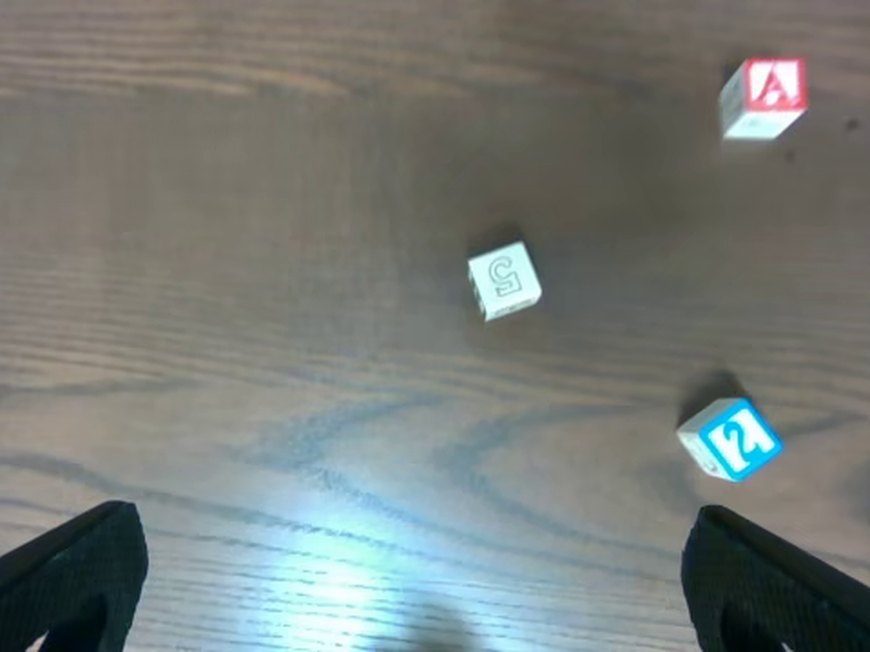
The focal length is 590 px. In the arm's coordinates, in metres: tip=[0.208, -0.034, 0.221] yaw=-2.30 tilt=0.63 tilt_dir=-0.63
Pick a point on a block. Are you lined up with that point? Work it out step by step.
Block: pixel (502, 278)
Where the gripper would land if lowered straight down: (435, 460)
Error right in the image ≈ 0.035 m
Error up in the image ≈ 0.093 m
Image right, in the arm's axes = (cos(yaw), sin(yaw)) = (cos(-2.30), sin(-2.30)) = (-0.666, -0.746)
Image up, in the arm's axes = (-sin(yaw), cos(yaw)) = (0.746, -0.666)
Move = error right × image right + error up × image up = 0.035 × (-0.666, -0.746) + 0.093 × (0.746, -0.666) = (0.046, -0.088) m
Target = tip + move = (0.208, -0.034) + (0.046, -0.088) = (0.254, -0.122) m
Distance to move = √(0.046² + (-0.088)²) = 0.099 m
Lined up (within 0.02 m)? 0.099 ≥ 0.02, so no
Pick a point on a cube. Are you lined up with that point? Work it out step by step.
Cube: pixel (763, 91)
Where the gripper would land if lowered straight down: (435, 460)
Error right in the image ≈ 0.171 m
Error up in the image ≈ 0.191 m
Image right, in the arm's axes = (cos(yaw), sin(yaw)) = (cos(-2.30), sin(-2.30)) = (-0.666, -0.746)
Image up, in the arm's axes = (-sin(yaw), cos(yaw)) = (0.746, -0.666)
Move = error right × image right + error up × image up = 0.171 × (-0.666, -0.746) + 0.191 × (0.746, -0.666) = (0.029, -0.255) m
Target = tip + move = (0.208, -0.034) + (0.029, -0.255) = (0.237, -0.289) m
Distance to move = √(0.029² + (-0.255)²) = 0.257 m
Lined up (within 0.02 m)? 0.257 ≥ 0.02, so no
